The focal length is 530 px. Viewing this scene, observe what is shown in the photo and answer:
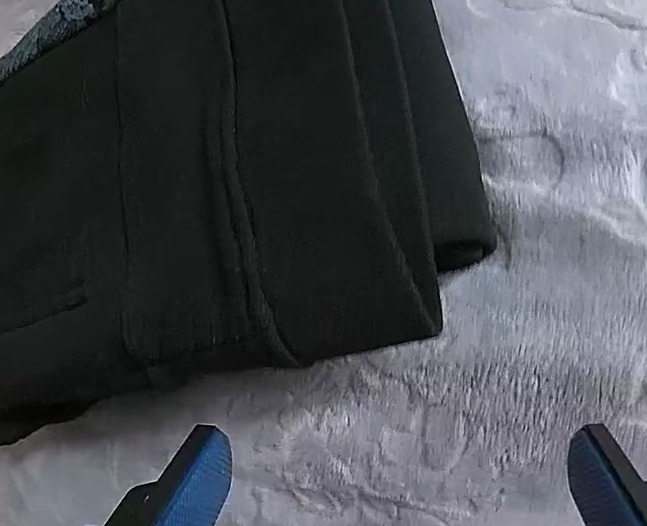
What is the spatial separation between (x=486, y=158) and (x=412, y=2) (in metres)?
0.067

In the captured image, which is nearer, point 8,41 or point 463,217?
point 463,217

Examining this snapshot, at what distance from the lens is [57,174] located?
0.213m

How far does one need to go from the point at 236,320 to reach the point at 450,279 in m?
0.076

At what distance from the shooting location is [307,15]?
166mm

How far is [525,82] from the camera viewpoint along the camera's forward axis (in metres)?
0.180

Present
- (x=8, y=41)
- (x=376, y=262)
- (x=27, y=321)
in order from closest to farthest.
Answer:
(x=376, y=262) < (x=27, y=321) < (x=8, y=41)

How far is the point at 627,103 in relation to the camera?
6.23 inches

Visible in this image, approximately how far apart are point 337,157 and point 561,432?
11.4 centimetres

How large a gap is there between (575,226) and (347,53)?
0.309 feet

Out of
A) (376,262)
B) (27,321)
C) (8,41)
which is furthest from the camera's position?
(8,41)

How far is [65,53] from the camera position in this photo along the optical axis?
222 millimetres

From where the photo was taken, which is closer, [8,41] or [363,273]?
[363,273]

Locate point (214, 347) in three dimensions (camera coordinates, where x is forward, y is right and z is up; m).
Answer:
(0.168, -0.035, -0.027)

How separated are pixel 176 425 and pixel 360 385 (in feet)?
0.349

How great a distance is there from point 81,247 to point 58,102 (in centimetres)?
7.5

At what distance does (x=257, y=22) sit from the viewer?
174 mm

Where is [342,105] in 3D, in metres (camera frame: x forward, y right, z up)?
(0.155, 0.005, 0.047)

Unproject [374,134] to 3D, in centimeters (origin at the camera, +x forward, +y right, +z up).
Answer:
(15.8, 1.5, 3.9)

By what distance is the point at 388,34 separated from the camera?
0.171 meters

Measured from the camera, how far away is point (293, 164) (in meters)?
0.159

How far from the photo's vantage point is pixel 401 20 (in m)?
0.178
